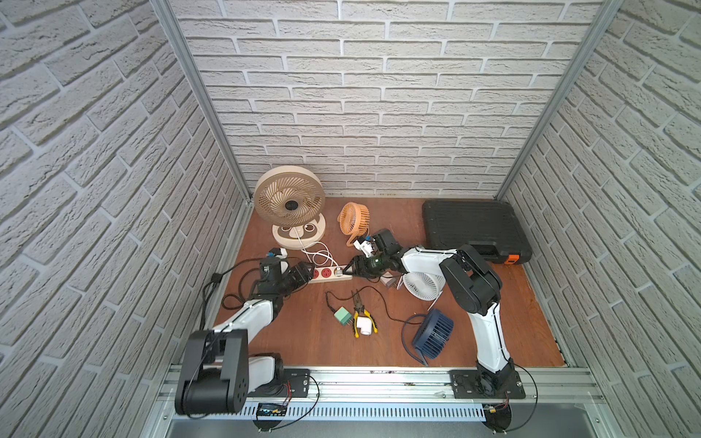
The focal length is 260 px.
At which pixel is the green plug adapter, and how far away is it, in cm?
(342, 315), 86.0 cm
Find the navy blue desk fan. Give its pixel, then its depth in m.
(432, 334), 0.720 m
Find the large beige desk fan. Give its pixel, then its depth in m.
(291, 199), 0.873 m
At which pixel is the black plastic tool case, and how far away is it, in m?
(490, 231), 1.011 m
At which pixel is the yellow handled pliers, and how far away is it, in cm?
(359, 309), 88.5 cm
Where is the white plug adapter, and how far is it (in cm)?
(364, 323), 84.2 cm
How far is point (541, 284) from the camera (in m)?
0.988
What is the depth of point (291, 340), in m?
0.833
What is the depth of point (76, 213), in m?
0.505
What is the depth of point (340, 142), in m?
1.050
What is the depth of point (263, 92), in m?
0.899
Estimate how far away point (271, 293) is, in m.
0.709
